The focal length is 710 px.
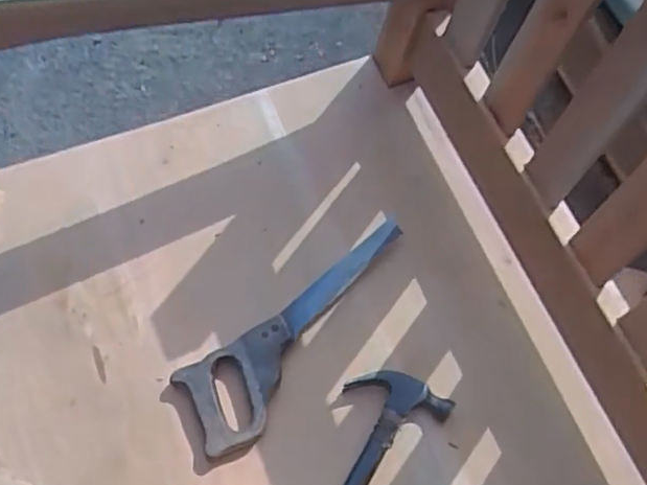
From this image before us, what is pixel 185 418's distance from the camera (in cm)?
78.9

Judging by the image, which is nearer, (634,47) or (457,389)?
(634,47)

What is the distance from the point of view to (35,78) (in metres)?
1.696

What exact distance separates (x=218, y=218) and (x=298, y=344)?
205 millimetres

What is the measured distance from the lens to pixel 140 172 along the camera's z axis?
3.257 feet

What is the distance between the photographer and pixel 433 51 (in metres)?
0.991

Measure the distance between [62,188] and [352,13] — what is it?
1.054 meters

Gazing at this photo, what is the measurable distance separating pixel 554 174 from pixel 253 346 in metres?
0.389

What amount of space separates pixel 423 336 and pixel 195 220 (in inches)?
12.96

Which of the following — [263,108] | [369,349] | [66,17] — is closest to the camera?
[66,17]

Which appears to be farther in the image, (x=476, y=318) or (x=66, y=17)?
(x=476, y=318)

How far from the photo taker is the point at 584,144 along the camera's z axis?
2.528 ft

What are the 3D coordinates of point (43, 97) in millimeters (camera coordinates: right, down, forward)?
(-660, -333, 1691)

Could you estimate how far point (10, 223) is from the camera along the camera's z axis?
0.907 m

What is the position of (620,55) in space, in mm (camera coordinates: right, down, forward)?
(285, -175, 735)

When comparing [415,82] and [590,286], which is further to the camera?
[415,82]

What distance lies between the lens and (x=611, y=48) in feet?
2.431

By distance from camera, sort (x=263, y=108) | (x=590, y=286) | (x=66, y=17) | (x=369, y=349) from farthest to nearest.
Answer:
(x=263, y=108) → (x=369, y=349) → (x=590, y=286) → (x=66, y=17)

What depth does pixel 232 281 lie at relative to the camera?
0.874 m

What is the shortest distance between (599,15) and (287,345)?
0.471m

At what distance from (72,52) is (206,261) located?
1.080m

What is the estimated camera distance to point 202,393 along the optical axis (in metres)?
0.794

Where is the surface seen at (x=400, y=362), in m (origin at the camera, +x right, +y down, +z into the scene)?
(0.093, 0.148, 0.857)
